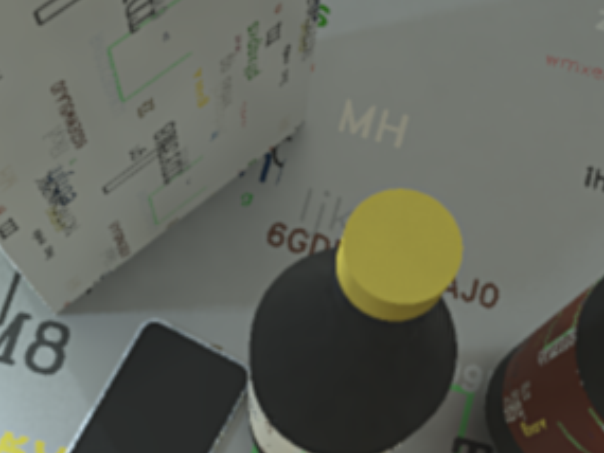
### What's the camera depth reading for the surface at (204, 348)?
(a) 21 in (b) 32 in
(a)

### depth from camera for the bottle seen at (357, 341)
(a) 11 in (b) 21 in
(a)

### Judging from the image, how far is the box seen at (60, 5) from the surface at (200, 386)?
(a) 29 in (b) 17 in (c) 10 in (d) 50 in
(c)

